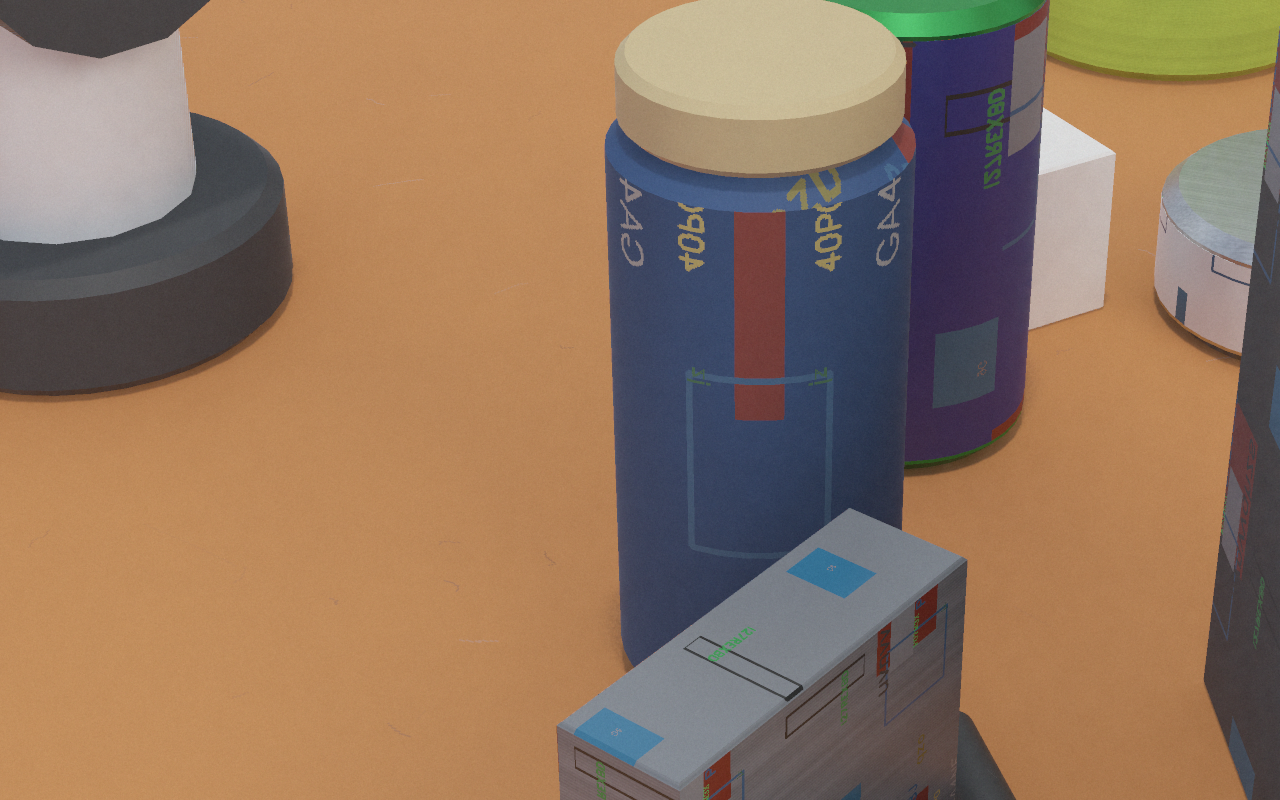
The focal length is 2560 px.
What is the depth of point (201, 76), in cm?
84.6
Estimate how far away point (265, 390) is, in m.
0.676
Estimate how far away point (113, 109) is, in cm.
66.2
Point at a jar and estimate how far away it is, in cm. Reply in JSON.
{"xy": [753, 294], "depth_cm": 49.2}
